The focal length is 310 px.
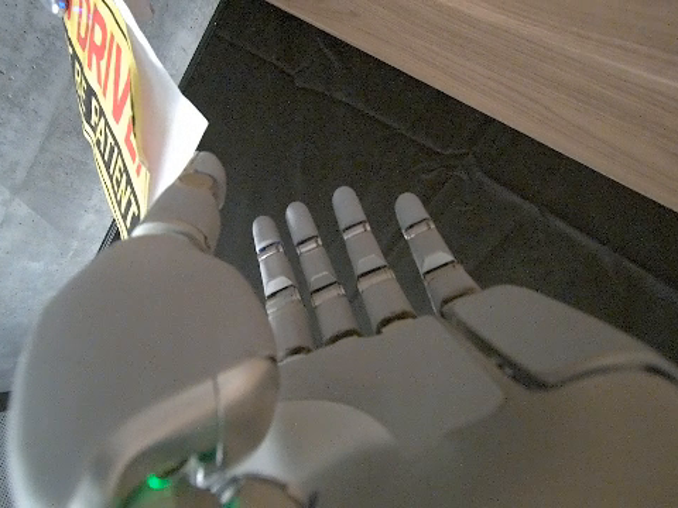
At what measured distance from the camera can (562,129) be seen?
1.369 ft

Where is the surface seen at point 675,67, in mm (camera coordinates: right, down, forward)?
(250, -129, 274)

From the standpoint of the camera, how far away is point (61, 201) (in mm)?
830

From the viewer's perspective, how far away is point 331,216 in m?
0.571

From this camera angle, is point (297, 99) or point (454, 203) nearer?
point (454, 203)

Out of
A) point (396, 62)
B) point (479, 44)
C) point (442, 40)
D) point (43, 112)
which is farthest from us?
point (43, 112)

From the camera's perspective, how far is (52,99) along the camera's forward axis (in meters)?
0.702

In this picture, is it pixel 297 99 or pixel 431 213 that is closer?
pixel 431 213

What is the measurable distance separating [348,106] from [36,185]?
85.9 centimetres

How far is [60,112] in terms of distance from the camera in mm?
724

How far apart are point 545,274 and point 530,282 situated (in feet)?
0.064

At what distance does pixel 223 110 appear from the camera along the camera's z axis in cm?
75.2

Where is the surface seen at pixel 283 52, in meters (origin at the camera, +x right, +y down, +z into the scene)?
(-0.129, -0.416, 0.707)

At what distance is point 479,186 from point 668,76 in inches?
8.30

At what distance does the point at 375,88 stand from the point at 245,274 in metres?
0.408

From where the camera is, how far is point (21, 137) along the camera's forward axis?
0.694m

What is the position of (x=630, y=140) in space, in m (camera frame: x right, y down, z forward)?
(0.293, -0.106, 0.363)

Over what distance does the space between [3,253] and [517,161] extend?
1.253 metres

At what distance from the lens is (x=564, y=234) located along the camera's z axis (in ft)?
1.427

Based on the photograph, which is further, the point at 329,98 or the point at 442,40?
the point at 329,98

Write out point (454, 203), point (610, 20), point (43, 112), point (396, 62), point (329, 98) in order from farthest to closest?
1. point (43, 112)
2. point (329, 98)
3. point (396, 62)
4. point (454, 203)
5. point (610, 20)

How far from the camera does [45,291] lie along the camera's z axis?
37.03 inches

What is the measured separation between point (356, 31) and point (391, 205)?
0.286 meters
